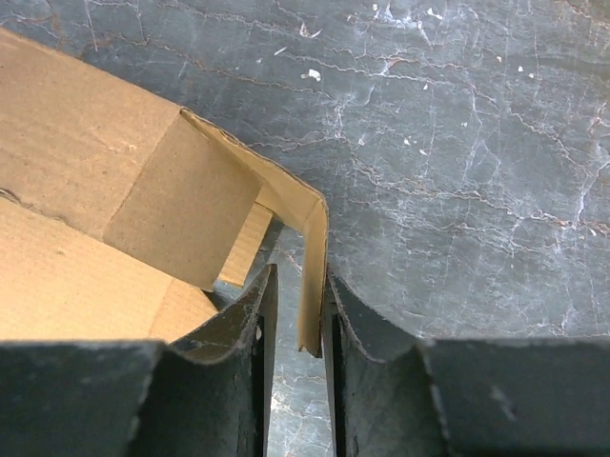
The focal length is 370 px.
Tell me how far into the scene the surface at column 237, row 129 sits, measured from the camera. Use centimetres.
about 20.8 centimetres

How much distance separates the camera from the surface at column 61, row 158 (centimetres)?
about 11.1 centimetres

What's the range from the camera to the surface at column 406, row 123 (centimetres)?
about 20.9 centimetres

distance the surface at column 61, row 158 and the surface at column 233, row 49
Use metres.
about 0.130 metres

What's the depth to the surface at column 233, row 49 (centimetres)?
about 20.7 centimetres

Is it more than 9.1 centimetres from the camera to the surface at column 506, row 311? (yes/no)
yes

